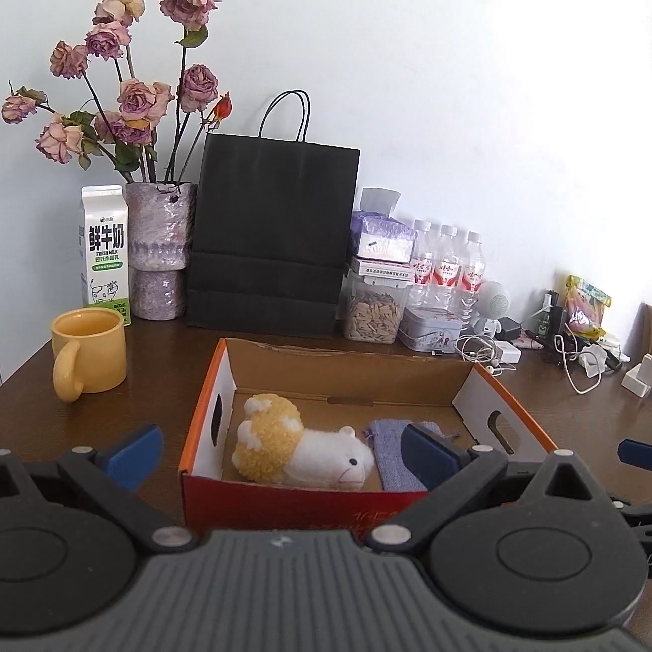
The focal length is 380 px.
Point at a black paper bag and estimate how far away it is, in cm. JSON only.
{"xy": [275, 202], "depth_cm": 57.7}
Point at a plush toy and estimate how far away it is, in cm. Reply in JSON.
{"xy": [275, 451], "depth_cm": 28.9}
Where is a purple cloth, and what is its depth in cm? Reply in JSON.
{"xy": [383, 433], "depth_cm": 38.6}
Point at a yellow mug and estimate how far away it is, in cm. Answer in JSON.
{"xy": [88, 338], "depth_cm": 38.1}
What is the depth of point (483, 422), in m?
0.40
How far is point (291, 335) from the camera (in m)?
0.65
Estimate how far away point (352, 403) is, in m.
0.46
